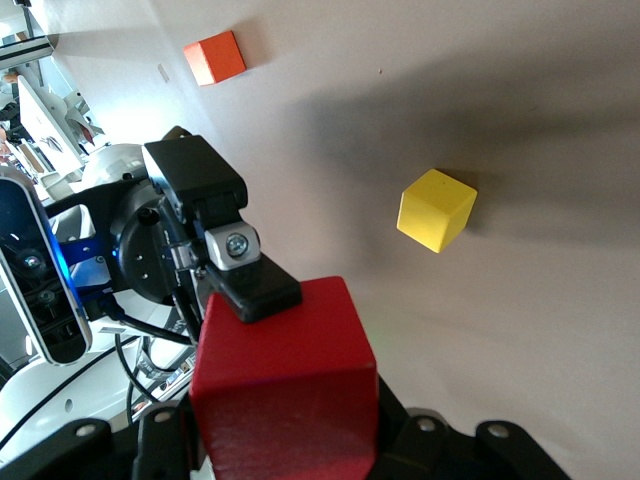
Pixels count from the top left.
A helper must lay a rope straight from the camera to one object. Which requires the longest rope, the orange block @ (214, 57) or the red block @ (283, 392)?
The orange block.
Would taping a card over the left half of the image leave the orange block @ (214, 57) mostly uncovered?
No.
